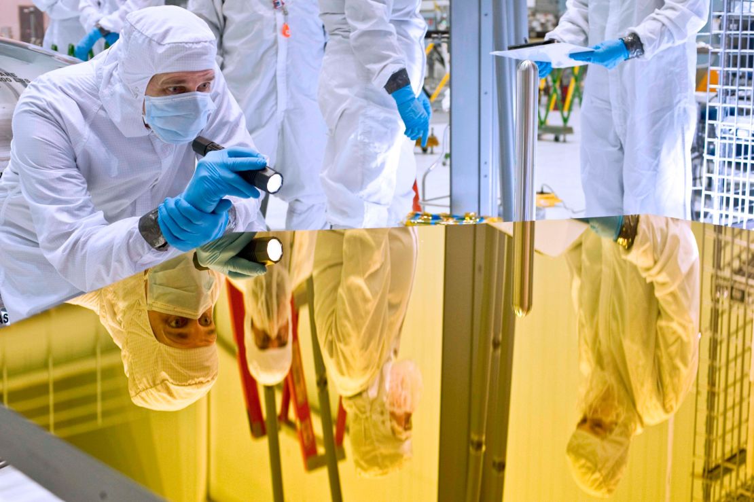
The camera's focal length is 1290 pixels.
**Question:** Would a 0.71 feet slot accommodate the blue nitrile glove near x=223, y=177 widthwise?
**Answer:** Yes

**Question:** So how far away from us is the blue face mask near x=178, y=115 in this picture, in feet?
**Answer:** 8.3

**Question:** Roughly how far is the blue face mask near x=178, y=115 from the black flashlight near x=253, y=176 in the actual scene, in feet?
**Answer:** 0.8

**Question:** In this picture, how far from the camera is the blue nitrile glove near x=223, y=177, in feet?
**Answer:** 7.7

